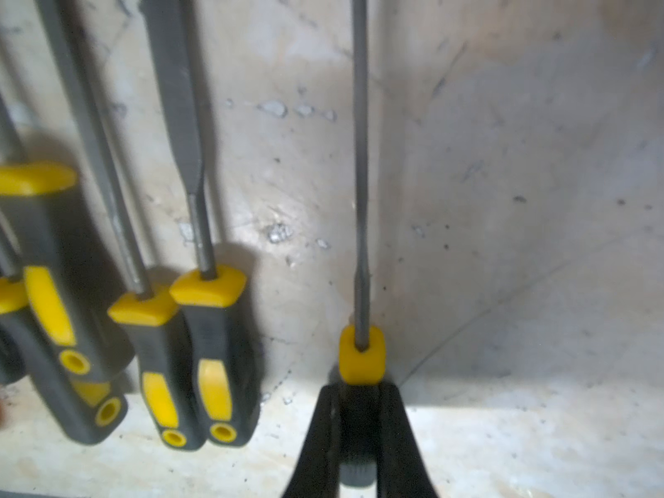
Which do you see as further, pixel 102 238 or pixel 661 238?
pixel 102 238

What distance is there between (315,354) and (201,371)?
3.2 cm

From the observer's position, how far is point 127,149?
0.222 feet

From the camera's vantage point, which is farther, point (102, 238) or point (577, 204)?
point (102, 238)

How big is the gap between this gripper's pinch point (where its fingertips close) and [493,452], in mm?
53

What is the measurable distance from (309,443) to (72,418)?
81mm

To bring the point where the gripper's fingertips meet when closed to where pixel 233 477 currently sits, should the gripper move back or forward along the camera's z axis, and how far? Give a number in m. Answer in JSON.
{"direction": "forward", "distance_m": 0.039}

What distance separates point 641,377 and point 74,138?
6.34 inches

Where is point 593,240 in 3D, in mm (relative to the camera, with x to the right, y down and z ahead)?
(60, -2, 61)

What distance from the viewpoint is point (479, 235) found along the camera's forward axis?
0.211 feet

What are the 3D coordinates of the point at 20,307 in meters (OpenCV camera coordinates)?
(-0.082, 0.014, 0.078)

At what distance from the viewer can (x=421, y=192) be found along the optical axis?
2.43 inches

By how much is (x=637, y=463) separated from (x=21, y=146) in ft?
0.67

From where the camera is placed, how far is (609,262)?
6.3 centimetres

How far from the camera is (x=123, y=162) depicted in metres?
0.07

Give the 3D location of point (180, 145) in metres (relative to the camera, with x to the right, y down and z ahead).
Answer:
(-0.034, -0.022, 0.064)

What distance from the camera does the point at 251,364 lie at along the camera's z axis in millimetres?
90

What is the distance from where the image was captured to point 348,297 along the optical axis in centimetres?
7.8

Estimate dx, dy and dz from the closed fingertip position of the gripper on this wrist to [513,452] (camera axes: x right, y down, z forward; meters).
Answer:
(0.056, 0.019, 0.004)

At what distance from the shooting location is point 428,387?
8.9 cm

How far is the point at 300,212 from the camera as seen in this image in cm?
6.8

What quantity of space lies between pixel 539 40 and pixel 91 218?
10.9 cm

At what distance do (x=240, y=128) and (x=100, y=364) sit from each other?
0.243 ft

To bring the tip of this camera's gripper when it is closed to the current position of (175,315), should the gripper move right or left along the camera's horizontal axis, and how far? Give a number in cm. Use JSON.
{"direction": "left", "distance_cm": 5.2}

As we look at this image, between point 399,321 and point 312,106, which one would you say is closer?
point 312,106
